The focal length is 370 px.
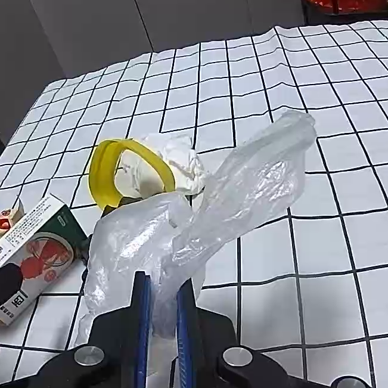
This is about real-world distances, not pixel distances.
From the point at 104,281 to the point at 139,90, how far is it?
371mm

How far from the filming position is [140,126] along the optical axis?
40.7cm

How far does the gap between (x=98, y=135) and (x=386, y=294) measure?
0.342m

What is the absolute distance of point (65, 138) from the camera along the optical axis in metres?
0.430

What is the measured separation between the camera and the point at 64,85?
0.564m

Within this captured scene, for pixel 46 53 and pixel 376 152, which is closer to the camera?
pixel 376 152

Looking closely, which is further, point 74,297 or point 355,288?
point 74,297

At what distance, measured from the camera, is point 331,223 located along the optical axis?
25.1 centimetres

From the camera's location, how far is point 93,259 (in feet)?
0.492

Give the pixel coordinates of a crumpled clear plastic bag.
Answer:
(206,206)

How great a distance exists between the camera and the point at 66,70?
4.191ft

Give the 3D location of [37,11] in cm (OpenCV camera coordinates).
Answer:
(-54.2, -65.8, 109.9)

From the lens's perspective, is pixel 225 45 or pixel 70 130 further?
pixel 225 45

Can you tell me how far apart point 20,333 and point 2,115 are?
2.735 feet

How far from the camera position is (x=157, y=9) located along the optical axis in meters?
1.114

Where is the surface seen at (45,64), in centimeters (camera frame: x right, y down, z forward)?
(-51.2, -45.7, 114.8)

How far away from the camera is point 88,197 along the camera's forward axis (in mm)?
340

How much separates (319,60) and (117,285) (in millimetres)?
398
